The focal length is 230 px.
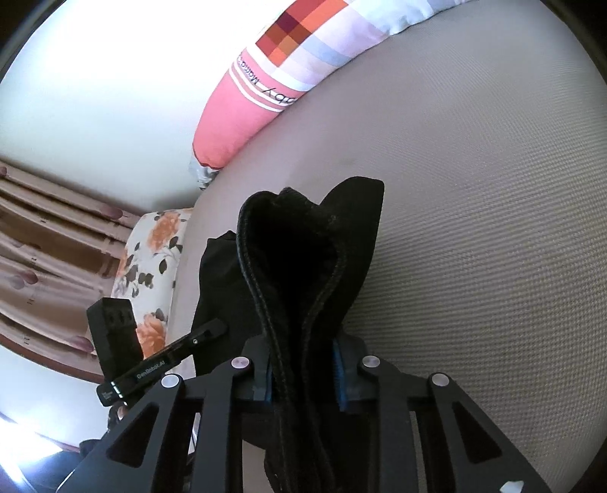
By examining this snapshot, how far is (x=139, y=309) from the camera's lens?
0.66 meters

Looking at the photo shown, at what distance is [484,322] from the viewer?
0.326 ft

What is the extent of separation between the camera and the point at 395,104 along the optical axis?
19.6cm

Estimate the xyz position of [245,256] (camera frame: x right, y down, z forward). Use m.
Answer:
(-0.022, -0.001, 0.088)

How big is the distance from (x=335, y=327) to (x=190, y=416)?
6.9 cm

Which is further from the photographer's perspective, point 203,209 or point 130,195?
point 130,195

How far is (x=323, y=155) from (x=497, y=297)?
0.24 metres

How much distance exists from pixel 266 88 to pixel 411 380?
0.46 m

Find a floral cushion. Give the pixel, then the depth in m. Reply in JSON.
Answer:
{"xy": [152, 266], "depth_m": 0.718}

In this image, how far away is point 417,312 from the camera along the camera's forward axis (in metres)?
0.14

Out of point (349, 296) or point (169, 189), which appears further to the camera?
point (169, 189)

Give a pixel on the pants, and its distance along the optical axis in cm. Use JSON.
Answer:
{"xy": [300, 266], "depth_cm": 10.6}

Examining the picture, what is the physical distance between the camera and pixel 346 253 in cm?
10.0

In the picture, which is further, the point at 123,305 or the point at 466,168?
the point at 123,305

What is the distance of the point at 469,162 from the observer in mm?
128

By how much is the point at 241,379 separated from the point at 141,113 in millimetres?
772

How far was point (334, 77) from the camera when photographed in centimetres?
30.8

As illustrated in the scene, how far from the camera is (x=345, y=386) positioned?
0.07 metres

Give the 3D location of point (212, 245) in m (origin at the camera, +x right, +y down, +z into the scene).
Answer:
(-0.106, -0.015, 0.262)
